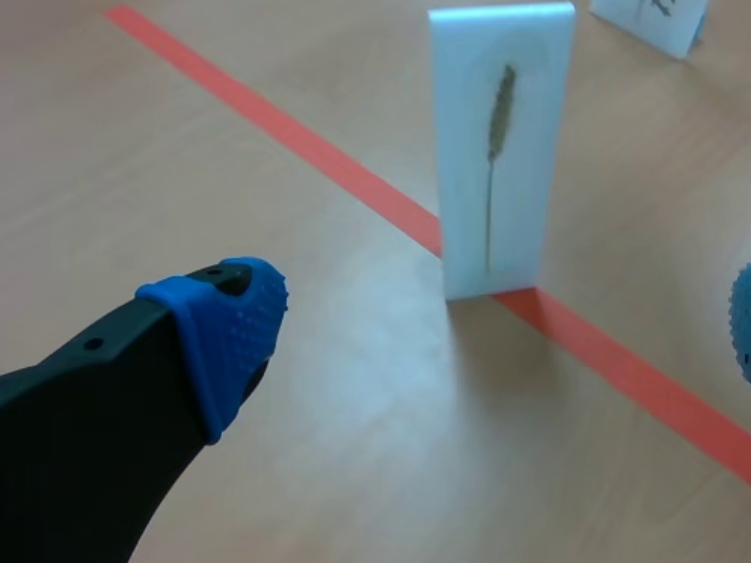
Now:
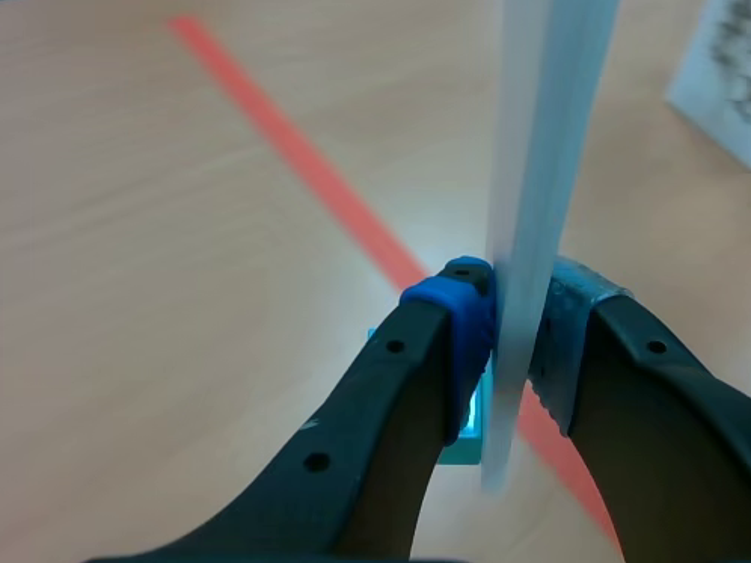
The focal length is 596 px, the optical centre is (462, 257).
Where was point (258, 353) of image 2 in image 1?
hidden
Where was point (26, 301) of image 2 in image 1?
[32, 280]
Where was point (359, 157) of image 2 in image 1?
[315, 106]
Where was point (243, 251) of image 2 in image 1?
[225, 203]
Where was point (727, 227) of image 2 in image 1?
[661, 111]
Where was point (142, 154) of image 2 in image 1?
[109, 137]
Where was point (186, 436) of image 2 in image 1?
hidden
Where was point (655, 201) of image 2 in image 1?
[593, 99]
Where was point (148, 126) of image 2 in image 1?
[108, 111]
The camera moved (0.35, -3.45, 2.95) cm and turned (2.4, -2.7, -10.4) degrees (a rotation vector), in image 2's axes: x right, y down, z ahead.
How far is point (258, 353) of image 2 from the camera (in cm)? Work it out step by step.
In image 1: hidden, so can't triangulate
Depth: about 27.3 cm
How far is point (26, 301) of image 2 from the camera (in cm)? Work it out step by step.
In image 1: (32, 280)
Lens distortion: small
Without the rotation = (32, 280) rotated by (-2.4, 2.7, 10.4) degrees = (74, 231)
Parallax in y = 231 - 301 = -70 px
Pixels from centre = 231 - 257 = -26 px
Depth = (focal length * move down - pixels from centre * move ahead) / parallax = (596 * (-3.45) - (-26) * 2.95) / (-70) = (-2056.2 - (-76.7)) / (-70) = -1979.5 / (-70) = 28.3 cm
